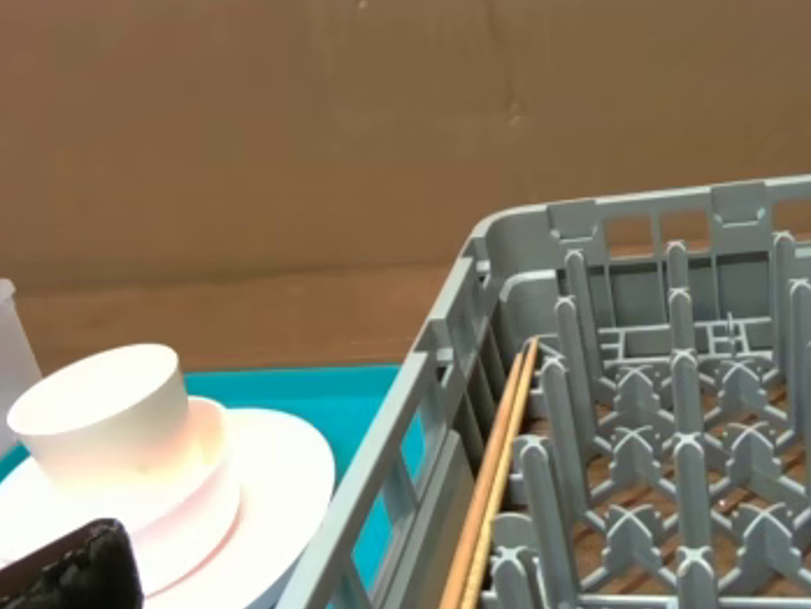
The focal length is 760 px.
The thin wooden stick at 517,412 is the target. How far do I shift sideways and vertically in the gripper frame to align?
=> right 1.1 centimetres and down 15.4 centimetres
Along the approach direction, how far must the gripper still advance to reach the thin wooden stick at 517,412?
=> 26.0 centimetres
